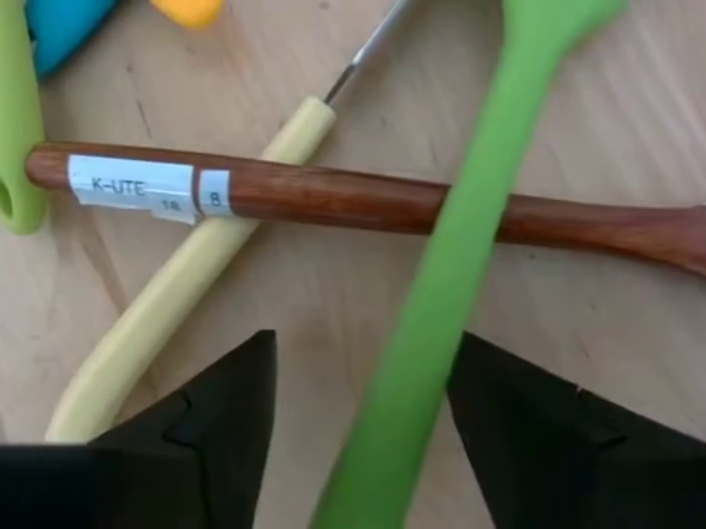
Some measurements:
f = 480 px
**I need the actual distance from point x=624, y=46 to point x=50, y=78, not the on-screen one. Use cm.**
About 14.0 cm apart.

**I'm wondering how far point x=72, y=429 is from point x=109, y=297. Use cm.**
Just about 3.6 cm.

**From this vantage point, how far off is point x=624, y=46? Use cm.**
It's 10.9 cm away.

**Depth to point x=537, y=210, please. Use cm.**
It's 9.9 cm away.

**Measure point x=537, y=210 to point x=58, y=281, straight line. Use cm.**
~11.8 cm

